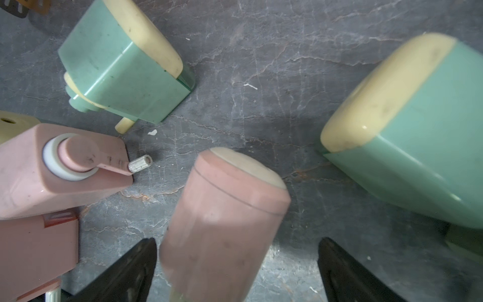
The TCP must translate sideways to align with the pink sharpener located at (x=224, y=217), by 6 mm left.
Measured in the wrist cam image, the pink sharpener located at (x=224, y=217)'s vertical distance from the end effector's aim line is 30 mm up.
